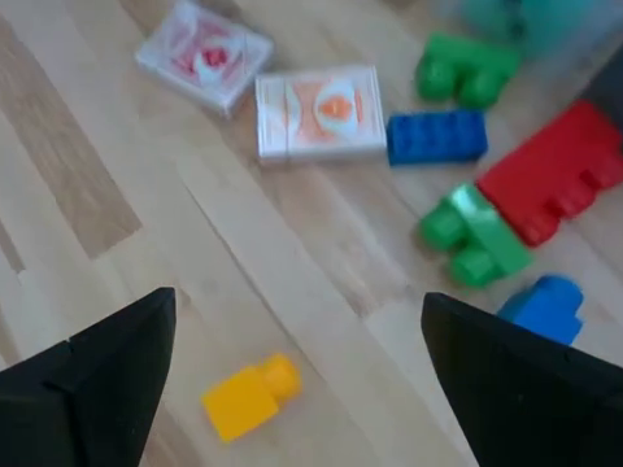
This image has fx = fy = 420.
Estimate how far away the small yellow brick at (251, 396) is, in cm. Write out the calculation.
Actual size ≈ 6.0 cm
Edges: (210, 421), (297, 369)
Apparent size = √((297 − 210)² + (421 − 369)²) = 101 px
Depth = focal length × actual size ÷ apparent size = 420 × 6.0 ÷ 101 = 25.0 cm
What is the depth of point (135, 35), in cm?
36.3
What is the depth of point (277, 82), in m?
0.318
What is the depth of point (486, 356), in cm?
8.1
